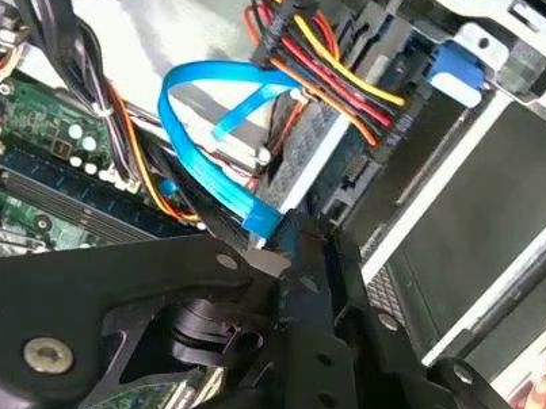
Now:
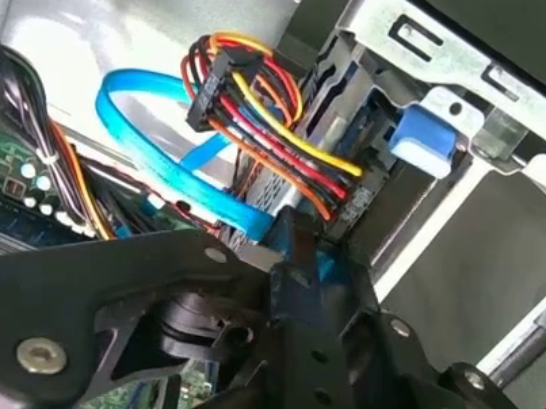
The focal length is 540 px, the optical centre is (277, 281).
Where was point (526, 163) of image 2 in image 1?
[542, 94]
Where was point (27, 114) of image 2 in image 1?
[88, 69]
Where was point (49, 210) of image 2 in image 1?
[93, 169]
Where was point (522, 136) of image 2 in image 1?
[539, 72]
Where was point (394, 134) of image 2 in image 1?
[432, 70]
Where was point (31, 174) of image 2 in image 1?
[78, 134]
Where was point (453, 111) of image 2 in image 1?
[481, 45]
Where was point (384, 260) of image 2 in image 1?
[417, 186]
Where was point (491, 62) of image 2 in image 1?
out of view
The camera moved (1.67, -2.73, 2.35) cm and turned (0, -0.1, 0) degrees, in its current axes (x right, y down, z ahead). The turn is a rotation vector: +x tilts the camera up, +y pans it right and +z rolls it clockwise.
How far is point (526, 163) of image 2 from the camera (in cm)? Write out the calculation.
Match in image 1: (542, 94)
Lens distortion: small
With the camera's turn undone = (542, 94) rotated by (0, 0.1, 0) degrees = (543, 94)
Disparity in y = 94 - 163 = -69 px
Pixels from centre = 94 - 281 = -187 px
Depth = (focal length · move down - pixels from centre · move ahead) / disparity = (540 · (-2.73) - (-187) · 2.35) / (-69) = (-1474.2 - (-439.45)) / (-69) = -1034.75 / (-69) = 15.0 cm
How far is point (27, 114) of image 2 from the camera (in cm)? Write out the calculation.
Match in image 1: (88, 69)
Lens distortion: small
With the camera's turn undone = (88, 69) rotated by (0, 0.1, 0) degrees = (89, 69)
Disparity in x = 89 - 27 = 62 px
Pixels from centre = 89 - 277 = -188 px
Depth = (focal length · move right - pixels from centre · move ahead) / disparity = (540 · 1.67 - (-188) · 2.35) / 62 = (901.8 - (-441.8)) / 62 = 1343.6 / 62 = 21.7 cm
